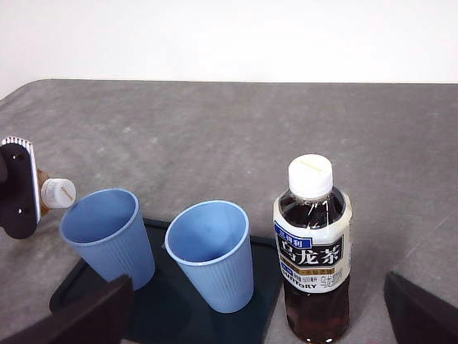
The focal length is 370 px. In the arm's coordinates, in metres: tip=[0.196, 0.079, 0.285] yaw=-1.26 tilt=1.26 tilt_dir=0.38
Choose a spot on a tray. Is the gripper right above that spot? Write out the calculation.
Tray: pixel (195, 341)
Going straight down, the gripper lands: below the image
Error right in the image ≈ -0.117 m
Error up in the image ≈ 0.129 m
Image right, in the arm's axes = (cos(yaw), sin(yaw)) = (cos(-1.26), sin(-1.26)) = (0.306, -0.952)
Image up, in the arm's axes = (-sin(yaw), cos(yaw)) = (0.952, 0.306)
Move = error right · image right + error up · image up = -0.117 · (0.306, -0.952) + 0.129 · (0.952, 0.306) = (0.087, 0.151) m
New position = tip + move = (0.196, 0.079) + (0.087, 0.151) = (0.283, 0.230) m
Distance to move = √(0.087² + 0.151²) = 0.174 m
Lined up (within 0.02 m)? 0.174 ≥ 0.02, so no
